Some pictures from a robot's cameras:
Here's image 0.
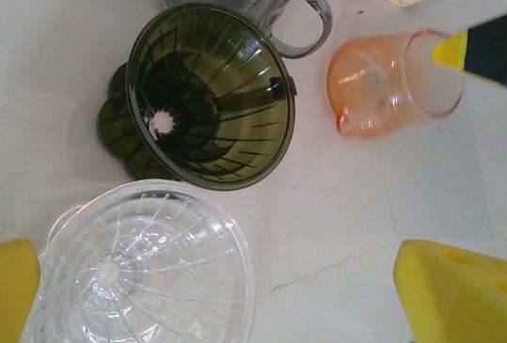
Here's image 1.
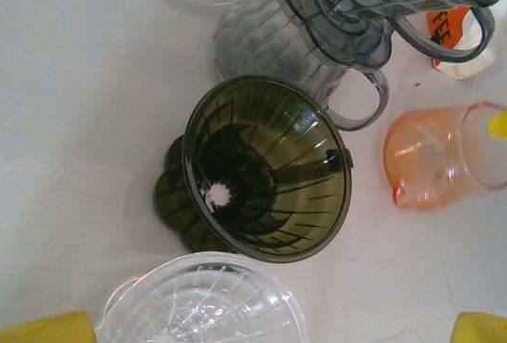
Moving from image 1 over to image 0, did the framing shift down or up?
Down.
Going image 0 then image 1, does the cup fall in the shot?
Yes.
